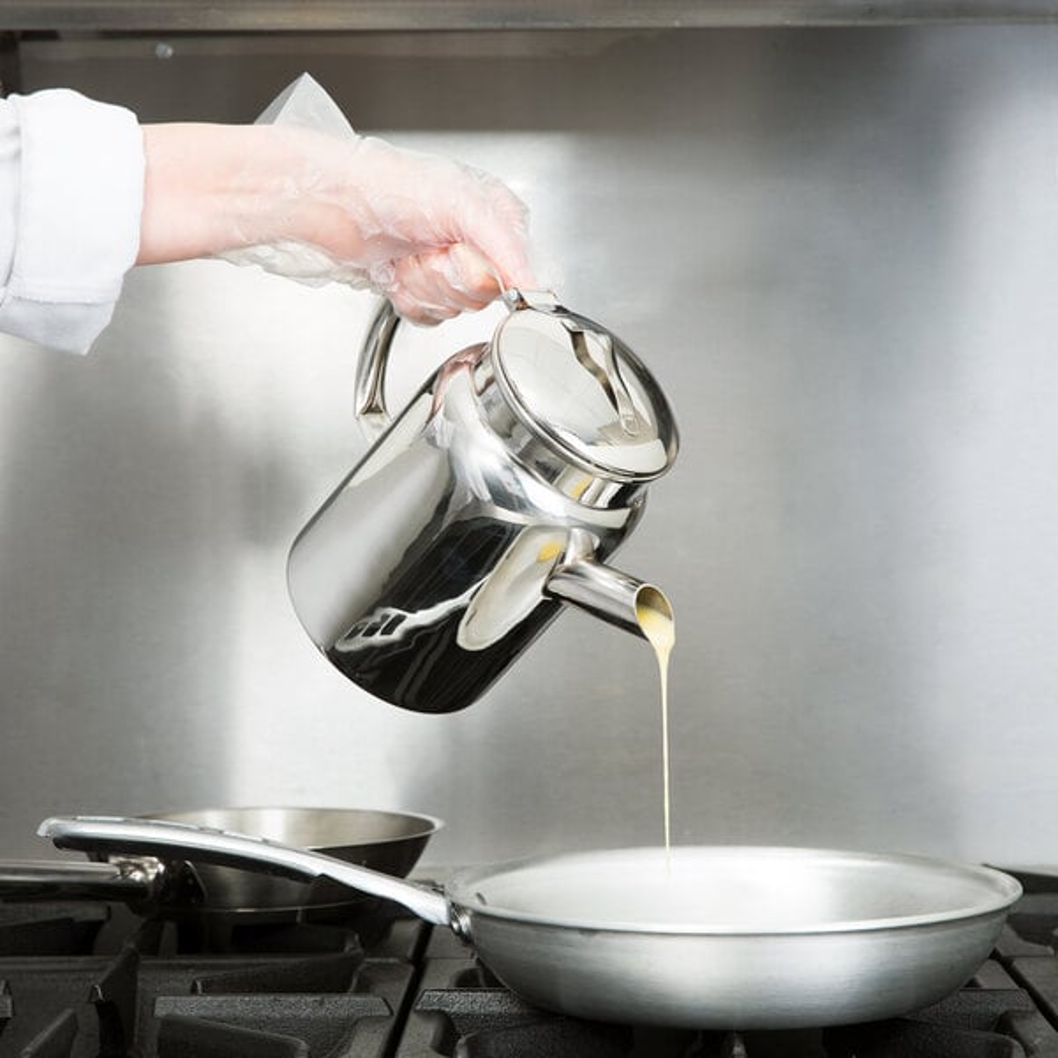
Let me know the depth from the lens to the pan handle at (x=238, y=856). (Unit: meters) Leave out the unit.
1.15
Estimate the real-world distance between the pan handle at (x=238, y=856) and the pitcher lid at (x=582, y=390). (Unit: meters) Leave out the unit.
0.27
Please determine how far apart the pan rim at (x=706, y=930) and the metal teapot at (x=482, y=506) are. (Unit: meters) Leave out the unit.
0.23
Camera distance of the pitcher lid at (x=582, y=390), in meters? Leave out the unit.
1.10
